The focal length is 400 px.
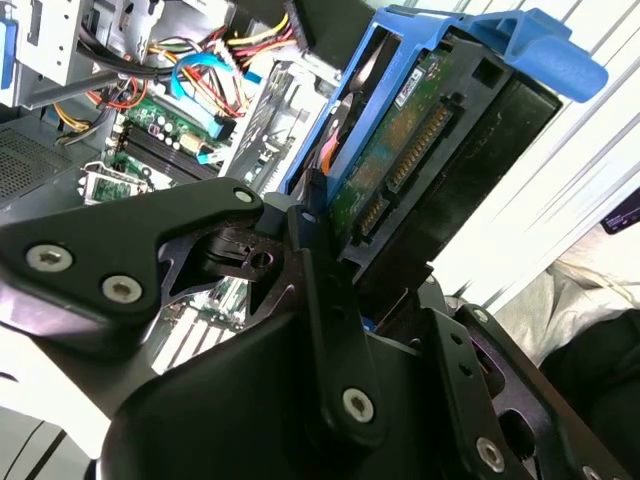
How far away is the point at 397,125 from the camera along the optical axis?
115 mm

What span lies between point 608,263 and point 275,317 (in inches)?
31.05

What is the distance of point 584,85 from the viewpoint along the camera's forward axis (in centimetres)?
8.1

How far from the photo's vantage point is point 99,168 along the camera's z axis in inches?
17.48

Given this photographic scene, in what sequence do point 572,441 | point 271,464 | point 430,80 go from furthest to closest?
point 430,80
point 572,441
point 271,464

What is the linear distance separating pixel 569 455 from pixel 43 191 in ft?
1.48

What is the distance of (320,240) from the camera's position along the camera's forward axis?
11.4 cm

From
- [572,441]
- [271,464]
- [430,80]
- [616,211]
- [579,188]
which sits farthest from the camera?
[616,211]

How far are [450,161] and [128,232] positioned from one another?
0.07 metres

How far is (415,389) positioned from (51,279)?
72 mm

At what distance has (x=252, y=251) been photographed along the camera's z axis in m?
0.11

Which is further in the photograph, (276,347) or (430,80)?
(430,80)

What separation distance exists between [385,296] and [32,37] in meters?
0.28

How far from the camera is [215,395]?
6.2 centimetres

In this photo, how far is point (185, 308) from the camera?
0.55 metres

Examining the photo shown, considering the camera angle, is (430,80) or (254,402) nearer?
(254,402)

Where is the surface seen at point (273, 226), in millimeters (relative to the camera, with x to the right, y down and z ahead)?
(-13, -3, 116)

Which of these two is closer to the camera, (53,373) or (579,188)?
(53,373)

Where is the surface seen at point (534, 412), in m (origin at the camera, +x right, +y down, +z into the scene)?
(0.052, 0.042, 0.094)

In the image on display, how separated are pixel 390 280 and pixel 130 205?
0.07m

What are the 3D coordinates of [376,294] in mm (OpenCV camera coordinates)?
(17, 17, 120)

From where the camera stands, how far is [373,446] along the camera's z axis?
0.06 metres

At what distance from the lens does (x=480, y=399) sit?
8.1 cm
